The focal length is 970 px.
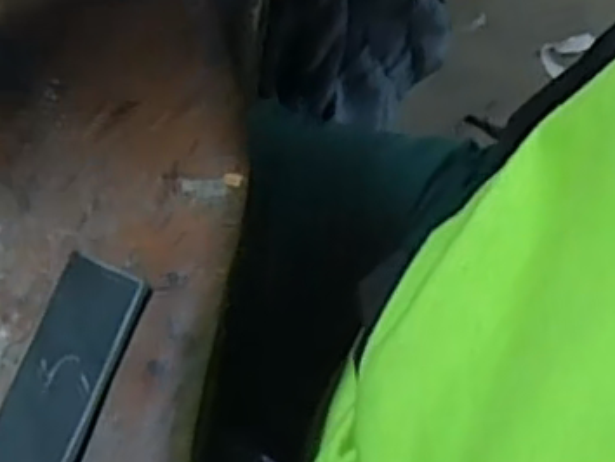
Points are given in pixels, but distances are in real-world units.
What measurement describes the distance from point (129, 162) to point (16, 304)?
0.205 feet

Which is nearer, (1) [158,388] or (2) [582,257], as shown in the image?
(2) [582,257]

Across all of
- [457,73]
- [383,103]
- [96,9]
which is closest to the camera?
[96,9]

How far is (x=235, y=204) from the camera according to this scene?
0.32 m

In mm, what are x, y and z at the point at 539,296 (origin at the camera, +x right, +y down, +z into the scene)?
(56, 16, 246)

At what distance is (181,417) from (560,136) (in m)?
0.13

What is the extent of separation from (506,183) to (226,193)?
91mm

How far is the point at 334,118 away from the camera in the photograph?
3.075 feet

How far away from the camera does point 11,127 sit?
32.8 cm

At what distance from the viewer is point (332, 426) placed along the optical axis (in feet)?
1.12

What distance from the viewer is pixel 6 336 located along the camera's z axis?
0.29 meters

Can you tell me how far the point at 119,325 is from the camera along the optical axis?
0.960ft

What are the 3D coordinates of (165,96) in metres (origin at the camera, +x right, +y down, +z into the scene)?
(-0.050, -0.047, 0.340)

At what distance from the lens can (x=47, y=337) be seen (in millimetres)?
288

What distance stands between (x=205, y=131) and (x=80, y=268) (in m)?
0.07

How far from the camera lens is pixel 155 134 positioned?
1.090ft

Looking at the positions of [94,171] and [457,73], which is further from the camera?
[457,73]

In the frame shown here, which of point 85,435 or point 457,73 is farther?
point 457,73

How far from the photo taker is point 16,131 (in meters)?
0.33

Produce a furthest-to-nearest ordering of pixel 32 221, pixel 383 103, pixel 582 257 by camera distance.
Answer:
pixel 383 103, pixel 32 221, pixel 582 257

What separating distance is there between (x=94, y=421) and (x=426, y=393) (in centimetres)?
9.5

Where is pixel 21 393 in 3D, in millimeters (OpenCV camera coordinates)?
(-85, 48, 280)

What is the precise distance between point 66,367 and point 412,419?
0.10 metres
